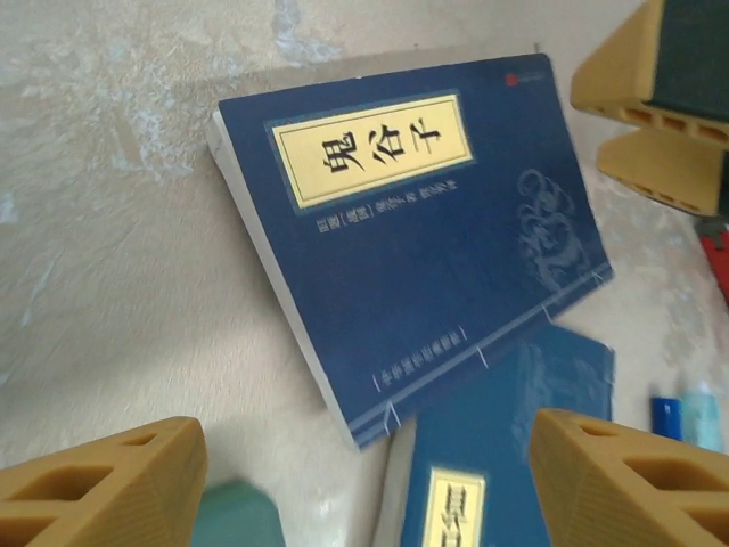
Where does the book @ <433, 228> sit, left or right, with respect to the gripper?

right

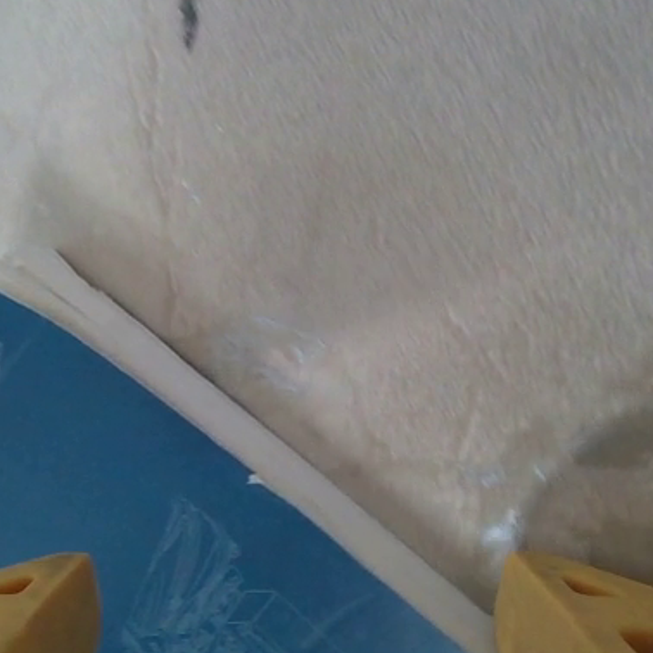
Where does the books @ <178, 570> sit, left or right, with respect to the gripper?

left

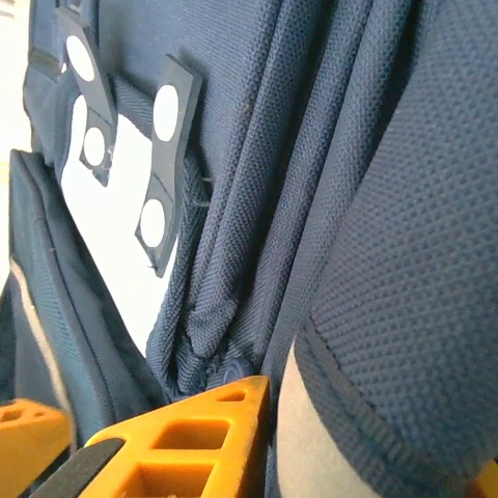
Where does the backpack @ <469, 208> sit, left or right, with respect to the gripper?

right

